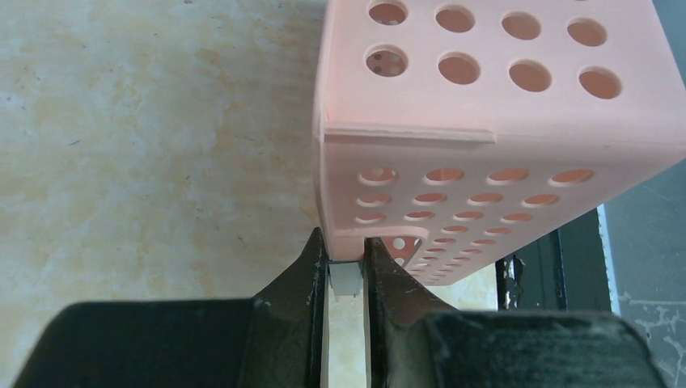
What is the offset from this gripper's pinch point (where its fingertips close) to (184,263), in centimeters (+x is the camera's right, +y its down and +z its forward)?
(-12.3, 3.3, 11.3)

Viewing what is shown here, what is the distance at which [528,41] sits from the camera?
0.076 m

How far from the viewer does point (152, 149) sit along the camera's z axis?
27.5 centimetres

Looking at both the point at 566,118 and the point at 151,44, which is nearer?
the point at 566,118

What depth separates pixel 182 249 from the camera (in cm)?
26.4

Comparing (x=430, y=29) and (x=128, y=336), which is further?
(x=430, y=29)

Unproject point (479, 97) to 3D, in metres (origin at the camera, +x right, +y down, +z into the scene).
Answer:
(0.026, -0.019, 0.070)

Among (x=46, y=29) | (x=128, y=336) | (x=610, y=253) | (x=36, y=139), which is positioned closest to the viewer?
(x=128, y=336)

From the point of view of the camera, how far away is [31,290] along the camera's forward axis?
0.768 ft

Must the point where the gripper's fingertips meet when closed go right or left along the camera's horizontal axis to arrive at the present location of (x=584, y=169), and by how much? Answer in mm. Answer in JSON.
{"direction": "right", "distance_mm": 54}

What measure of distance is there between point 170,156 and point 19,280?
5.02 inches

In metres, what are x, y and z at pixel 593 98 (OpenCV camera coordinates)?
(0.051, -0.020, 0.072)

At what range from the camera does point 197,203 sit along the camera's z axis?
0.900ft

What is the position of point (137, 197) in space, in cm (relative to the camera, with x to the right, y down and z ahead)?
(-16.1, 0.3, 26.4)

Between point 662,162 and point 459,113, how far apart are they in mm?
48

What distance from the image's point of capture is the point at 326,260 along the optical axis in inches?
5.06

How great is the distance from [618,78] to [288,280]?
8.9 centimetres

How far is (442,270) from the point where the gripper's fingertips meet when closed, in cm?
6.0

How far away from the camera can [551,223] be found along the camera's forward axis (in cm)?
11.4

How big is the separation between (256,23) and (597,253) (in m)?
0.404

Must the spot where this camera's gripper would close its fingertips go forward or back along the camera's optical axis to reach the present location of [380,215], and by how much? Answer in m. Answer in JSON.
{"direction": "back", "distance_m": 0.048}

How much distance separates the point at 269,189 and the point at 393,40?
232 mm

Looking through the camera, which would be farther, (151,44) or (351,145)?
(151,44)

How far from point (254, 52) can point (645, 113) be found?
1.013ft

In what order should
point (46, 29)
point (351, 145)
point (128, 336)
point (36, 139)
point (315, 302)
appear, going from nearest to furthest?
point (128, 336) → point (351, 145) → point (315, 302) → point (36, 139) → point (46, 29)

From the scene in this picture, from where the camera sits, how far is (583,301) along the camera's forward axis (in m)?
0.332

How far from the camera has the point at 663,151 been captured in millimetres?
73
